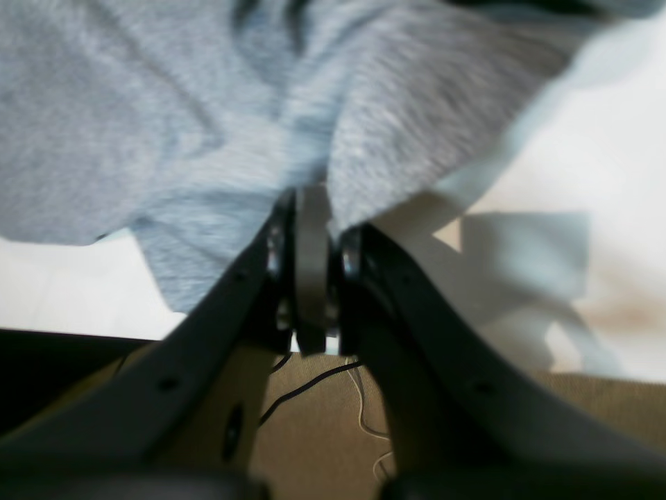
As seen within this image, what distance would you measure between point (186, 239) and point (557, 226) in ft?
0.502

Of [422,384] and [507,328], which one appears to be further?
[507,328]

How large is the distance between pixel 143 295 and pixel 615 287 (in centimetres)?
23.4

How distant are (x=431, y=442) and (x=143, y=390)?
0.047 m

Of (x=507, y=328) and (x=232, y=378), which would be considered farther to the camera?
(x=507, y=328)

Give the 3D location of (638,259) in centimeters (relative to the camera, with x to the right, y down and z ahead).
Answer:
(10.8, 0.3, 13.6)

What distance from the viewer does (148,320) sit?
0.233m

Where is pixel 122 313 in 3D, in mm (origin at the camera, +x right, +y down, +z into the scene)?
(-135, 41, 239)

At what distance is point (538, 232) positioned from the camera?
0.471 feet

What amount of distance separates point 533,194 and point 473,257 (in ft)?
0.105

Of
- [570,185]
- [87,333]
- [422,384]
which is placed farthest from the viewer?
[87,333]

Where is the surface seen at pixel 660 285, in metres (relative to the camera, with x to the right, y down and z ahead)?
(0.116, 0.013, 0.137)

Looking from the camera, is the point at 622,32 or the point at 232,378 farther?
the point at 622,32

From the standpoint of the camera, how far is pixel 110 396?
0.054 meters

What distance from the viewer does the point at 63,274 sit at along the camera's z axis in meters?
0.245

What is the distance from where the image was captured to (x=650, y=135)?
0.406 ft

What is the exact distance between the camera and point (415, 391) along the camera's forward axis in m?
0.068

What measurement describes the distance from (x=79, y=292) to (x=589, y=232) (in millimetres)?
283

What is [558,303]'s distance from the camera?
0.491ft

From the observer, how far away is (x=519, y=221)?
0.473 ft

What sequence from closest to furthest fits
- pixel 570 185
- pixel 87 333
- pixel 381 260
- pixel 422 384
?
pixel 422 384, pixel 381 260, pixel 570 185, pixel 87 333

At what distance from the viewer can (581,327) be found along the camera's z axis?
0.150 m

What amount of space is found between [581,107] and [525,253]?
5.3 centimetres
